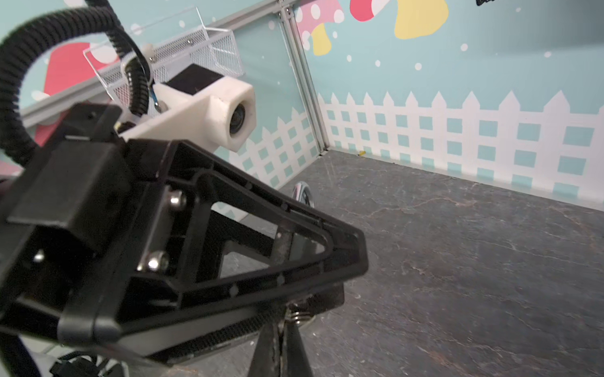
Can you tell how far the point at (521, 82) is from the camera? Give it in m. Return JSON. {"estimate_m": 0.471}
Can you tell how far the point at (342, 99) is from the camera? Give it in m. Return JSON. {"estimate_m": 0.787}
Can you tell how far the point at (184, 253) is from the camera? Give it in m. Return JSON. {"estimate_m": 0.085}
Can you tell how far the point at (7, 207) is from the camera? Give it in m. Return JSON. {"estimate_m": 0.062}
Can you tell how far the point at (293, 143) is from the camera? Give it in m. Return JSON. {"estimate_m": 0.883}
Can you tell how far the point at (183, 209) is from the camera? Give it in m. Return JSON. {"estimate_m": 0.092}
